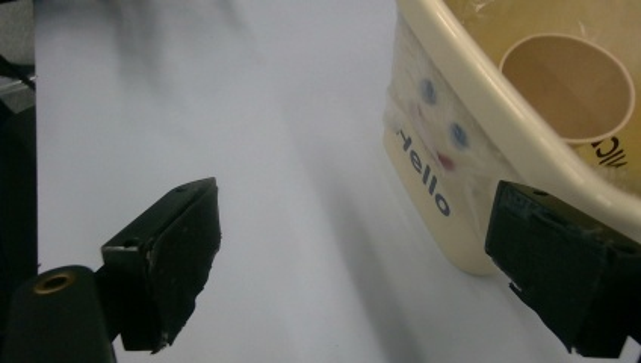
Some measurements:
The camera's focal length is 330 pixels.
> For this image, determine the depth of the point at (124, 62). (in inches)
13 in
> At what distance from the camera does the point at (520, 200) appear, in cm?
8 cm
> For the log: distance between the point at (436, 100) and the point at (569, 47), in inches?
4 in
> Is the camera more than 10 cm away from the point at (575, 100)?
Yes
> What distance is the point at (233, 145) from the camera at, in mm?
283 mm
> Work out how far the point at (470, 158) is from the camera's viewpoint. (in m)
0.15 m
